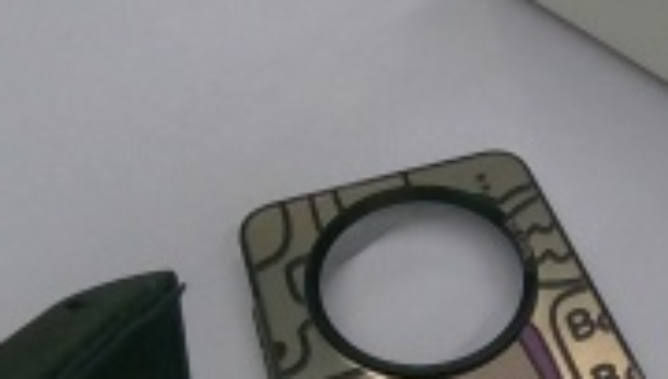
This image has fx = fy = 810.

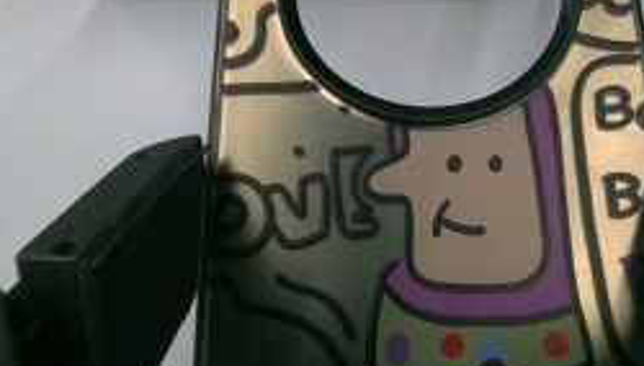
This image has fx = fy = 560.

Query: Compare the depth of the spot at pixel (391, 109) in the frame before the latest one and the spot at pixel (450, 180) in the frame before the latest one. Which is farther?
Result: spot at pixel (391, 109) in the frame before the latest one
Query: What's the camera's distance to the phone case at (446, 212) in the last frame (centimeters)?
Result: 8.4
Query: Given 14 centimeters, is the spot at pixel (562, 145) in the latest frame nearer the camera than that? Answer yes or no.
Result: Yes.
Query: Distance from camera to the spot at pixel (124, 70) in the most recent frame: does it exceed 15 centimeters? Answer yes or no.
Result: Yes.
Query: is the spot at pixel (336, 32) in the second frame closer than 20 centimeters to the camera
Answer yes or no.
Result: No.
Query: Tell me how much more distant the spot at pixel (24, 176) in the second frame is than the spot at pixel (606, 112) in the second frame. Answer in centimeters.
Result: 22.9
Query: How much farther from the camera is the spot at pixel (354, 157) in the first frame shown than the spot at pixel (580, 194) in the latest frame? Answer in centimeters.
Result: 15.6
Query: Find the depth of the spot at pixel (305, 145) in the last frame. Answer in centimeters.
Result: 9.0
